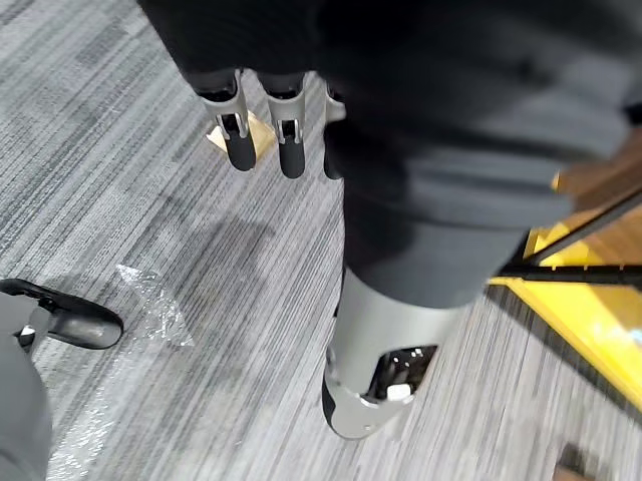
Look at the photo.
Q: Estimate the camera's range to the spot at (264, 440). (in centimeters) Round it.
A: 59 centimeters
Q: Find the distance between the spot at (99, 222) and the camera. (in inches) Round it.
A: 21 inches
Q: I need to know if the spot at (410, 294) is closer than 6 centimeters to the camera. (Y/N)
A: N
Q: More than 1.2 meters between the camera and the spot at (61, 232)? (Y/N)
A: N
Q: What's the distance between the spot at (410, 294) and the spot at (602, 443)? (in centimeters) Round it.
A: 159 centimeters
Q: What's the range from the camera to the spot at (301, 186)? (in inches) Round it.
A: 26 inches
